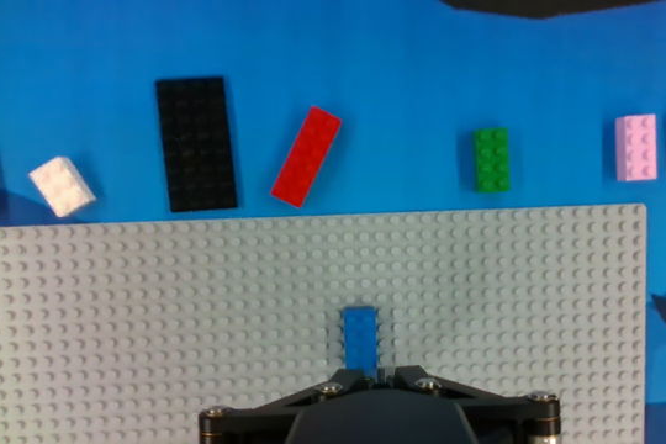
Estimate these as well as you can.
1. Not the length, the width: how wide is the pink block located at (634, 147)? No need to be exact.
0.02 m
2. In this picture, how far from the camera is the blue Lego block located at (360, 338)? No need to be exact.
0.28 m
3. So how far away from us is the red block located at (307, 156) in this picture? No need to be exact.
0.27 m
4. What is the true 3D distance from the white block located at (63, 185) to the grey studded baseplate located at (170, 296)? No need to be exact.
0.07 m
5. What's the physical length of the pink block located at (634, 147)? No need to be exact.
0.03 m
